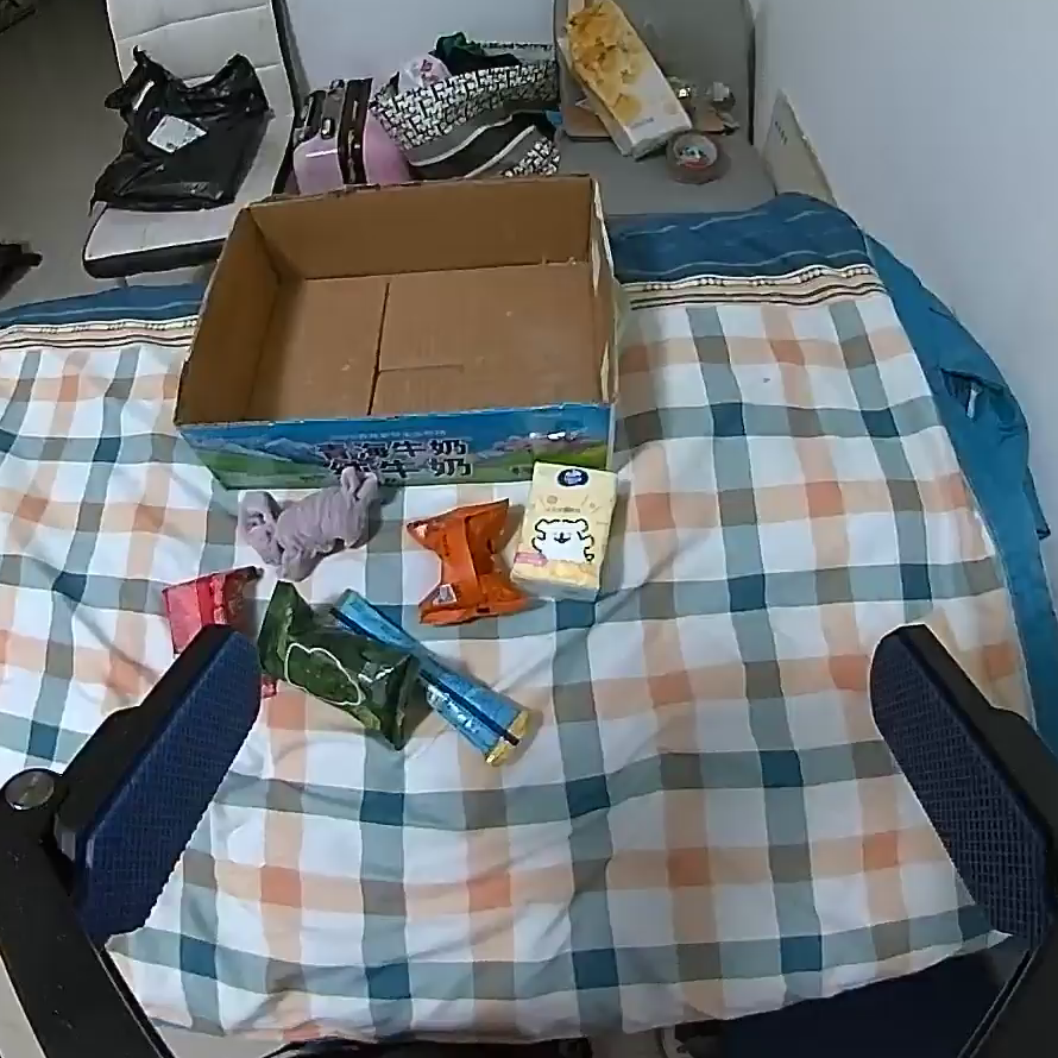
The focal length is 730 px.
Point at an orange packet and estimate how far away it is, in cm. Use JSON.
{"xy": [470, 559], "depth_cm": 61.1}
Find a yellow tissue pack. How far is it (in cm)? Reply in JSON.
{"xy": [566, 531], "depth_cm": 62.5}
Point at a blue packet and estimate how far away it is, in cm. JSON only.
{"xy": [465, 687], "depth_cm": 57.8}
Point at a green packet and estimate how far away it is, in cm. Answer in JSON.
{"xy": [346, 665], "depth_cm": 54.9}
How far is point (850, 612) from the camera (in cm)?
63.9
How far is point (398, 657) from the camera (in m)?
0.559
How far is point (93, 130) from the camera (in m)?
2.644
